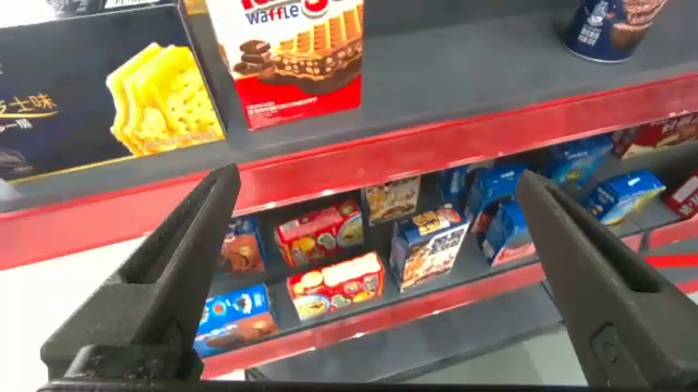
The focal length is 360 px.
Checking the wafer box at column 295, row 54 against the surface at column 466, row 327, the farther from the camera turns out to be the surface at column 466, row 327.
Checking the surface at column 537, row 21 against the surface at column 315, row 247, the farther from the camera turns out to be the surface at column 315, row 247.
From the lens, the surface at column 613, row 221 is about 0.671 m away.
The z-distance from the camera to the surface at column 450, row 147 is 0.311 m.
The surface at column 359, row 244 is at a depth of 0.651 m.
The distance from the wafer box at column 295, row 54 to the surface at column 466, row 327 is 0.935 m.
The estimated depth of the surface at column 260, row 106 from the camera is 0.272 m.
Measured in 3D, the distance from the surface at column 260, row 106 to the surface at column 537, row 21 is 0.345 m.
